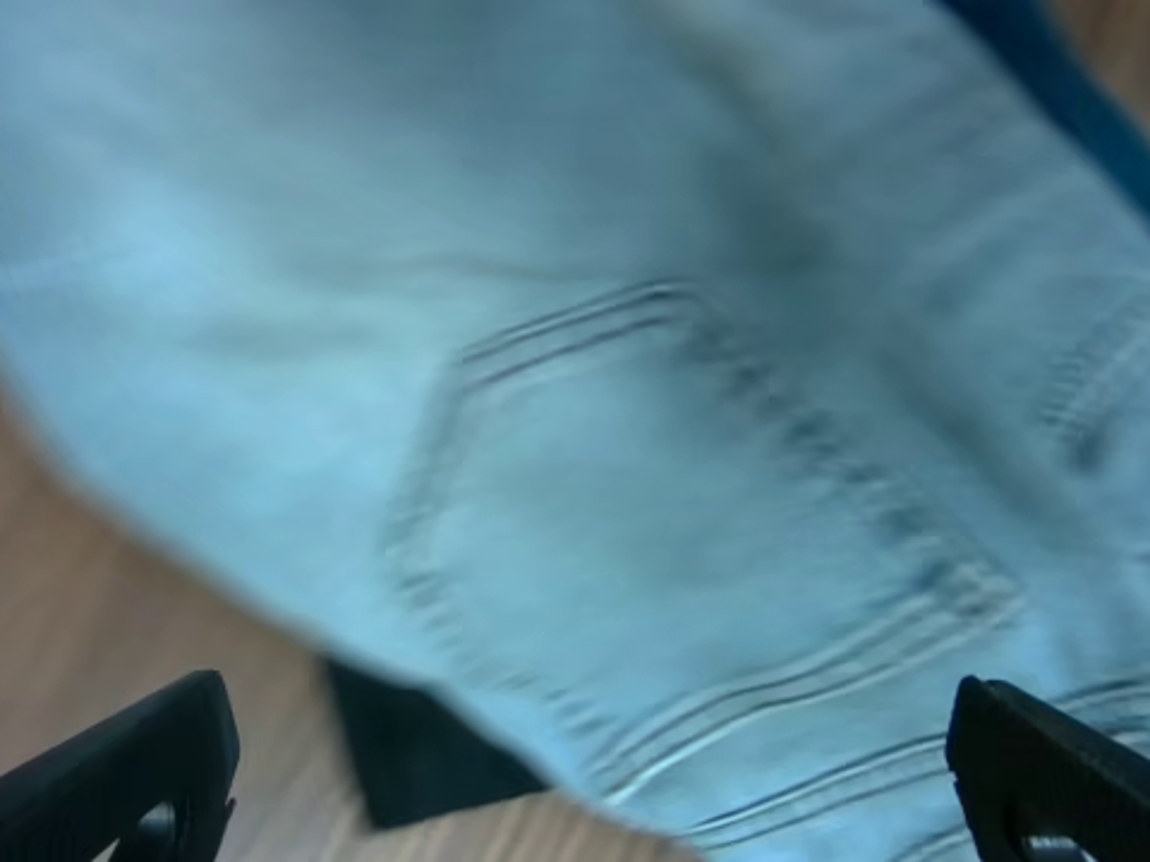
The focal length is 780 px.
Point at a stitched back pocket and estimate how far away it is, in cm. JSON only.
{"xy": [688, 516], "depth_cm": 20.8}
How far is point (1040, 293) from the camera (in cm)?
19.5
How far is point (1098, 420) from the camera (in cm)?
18.9
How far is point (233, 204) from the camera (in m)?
0.218
